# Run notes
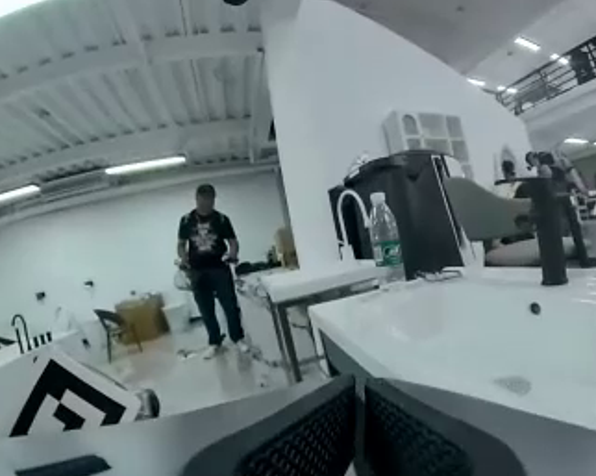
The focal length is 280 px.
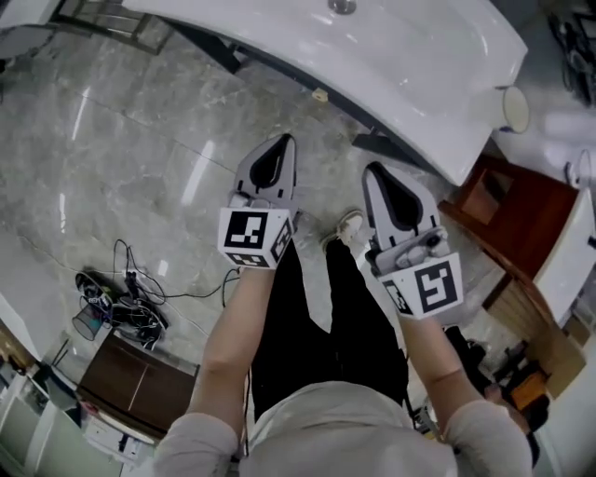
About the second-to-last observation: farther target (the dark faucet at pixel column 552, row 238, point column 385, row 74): point column 385, row 74
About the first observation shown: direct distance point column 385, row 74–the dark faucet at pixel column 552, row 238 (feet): 10.2
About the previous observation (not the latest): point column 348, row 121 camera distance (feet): 8.6
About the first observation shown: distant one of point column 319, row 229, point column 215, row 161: point column 215, row 161
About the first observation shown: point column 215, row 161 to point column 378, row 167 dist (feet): 12.2
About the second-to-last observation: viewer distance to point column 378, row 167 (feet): 4.7
